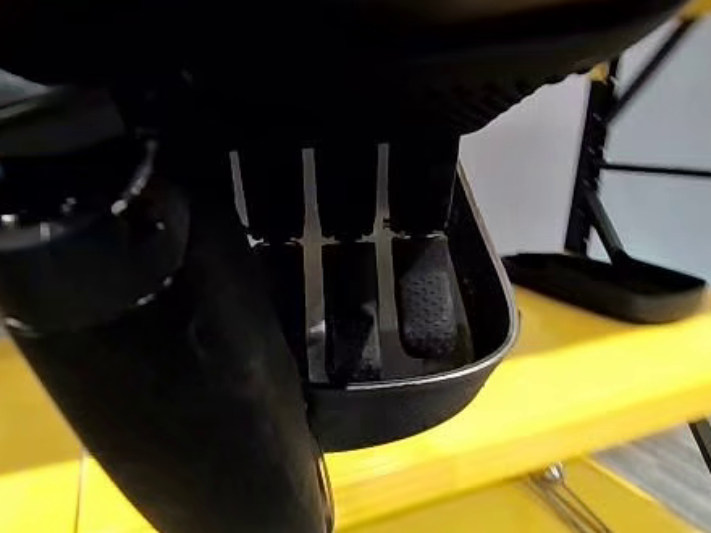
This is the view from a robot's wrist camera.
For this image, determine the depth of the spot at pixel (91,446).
about 0.067 meters
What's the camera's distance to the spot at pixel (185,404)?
about 0.065 meters
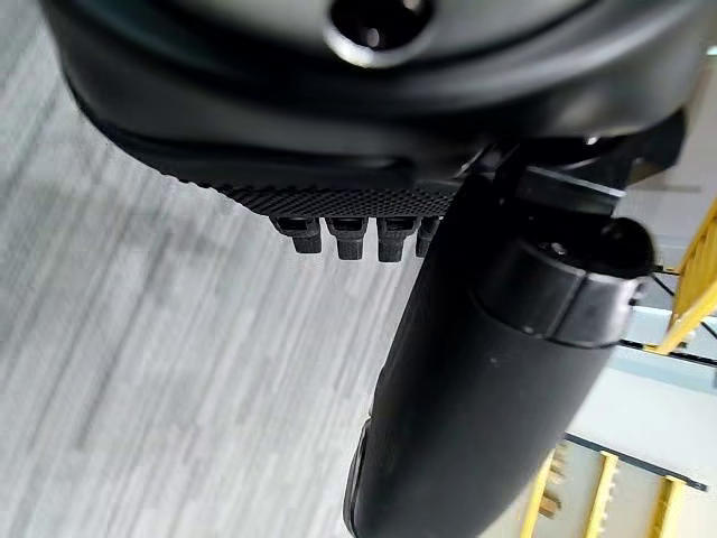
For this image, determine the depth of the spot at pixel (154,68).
about 0.042 meters
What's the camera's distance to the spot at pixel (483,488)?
about 0.077 meters
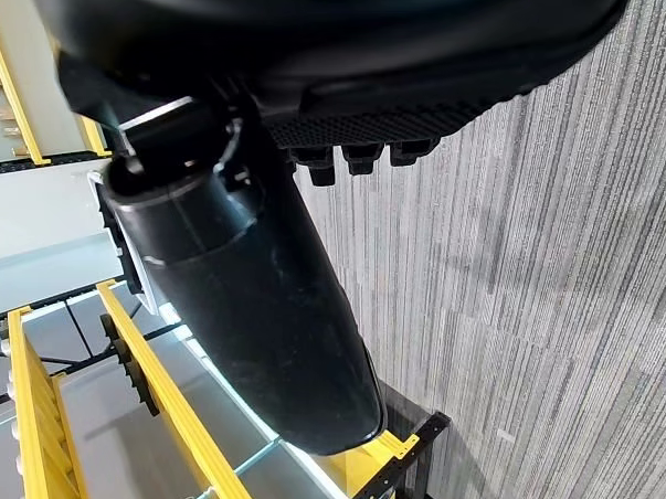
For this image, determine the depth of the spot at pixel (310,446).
about 0.087 meters
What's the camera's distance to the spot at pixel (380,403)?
about 0.097 meters
